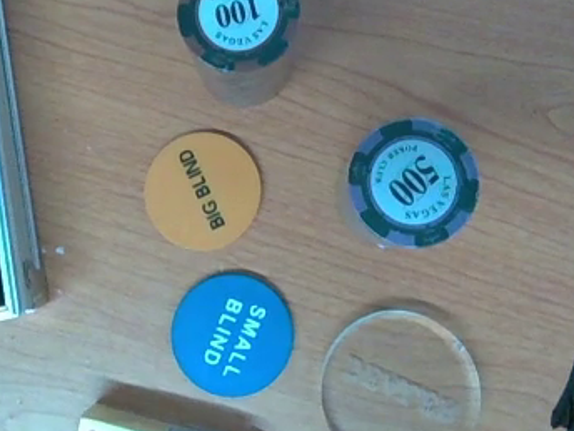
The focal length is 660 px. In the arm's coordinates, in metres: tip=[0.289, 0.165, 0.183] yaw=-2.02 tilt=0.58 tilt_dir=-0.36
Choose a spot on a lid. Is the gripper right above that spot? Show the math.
Lid: at (402, 388)
Spot straight below the gripper: (285, 294)
Offset right in the picture ≈ 0.047 m
Offset up in the picture ≈ -0.036 m
Picture right, in the arm's axes = (cos(yaw), sin(yaw)) = (cos(-2.02), sin(-2.02)) = (-0.434, -0.901)
Picture up, in the arm's axes = (-sin(yaw), cos(yaw)) = (0.901, -0.434)
Move = offset right · picture right + offset up · picture up = 0.047 · (-0.434, -0.901) + (-0.036) · (0.901, -0.434) = (-0.053, -0.027) m
New position = tip + move = (0.289, 0.165) + (-0.053, -0.027) = (0.236, 0.138) m
Length of the move = √((-0.053)² + (-0.027)²) = 0.059 m
Lined up (within 0.02 m)? 0.059 ≥ 0.02, so no
